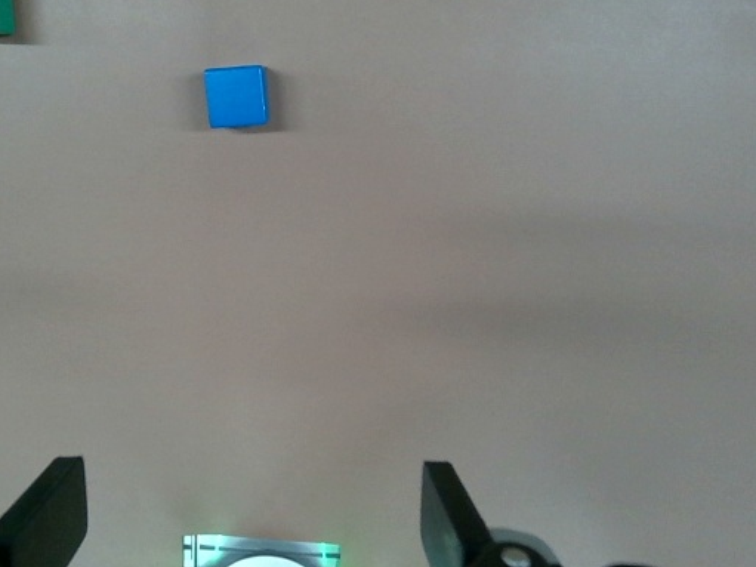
> how far sideways is the blue block at pixel (237, 89) from the tool tip
Tell me briefly.
Should be 38 millimetres to the left.
> From the fingertips, how far forward (along the gripper axis) is the blue block at pixel (237, 89)? Tell me briefly.
350 millimetres in the pointing direction.
> how far is the blue block at pixel (237, 89) off the gripper line vertically in the hand cam
Tell me briefly.
Moving 172 millimetres up aligns it.
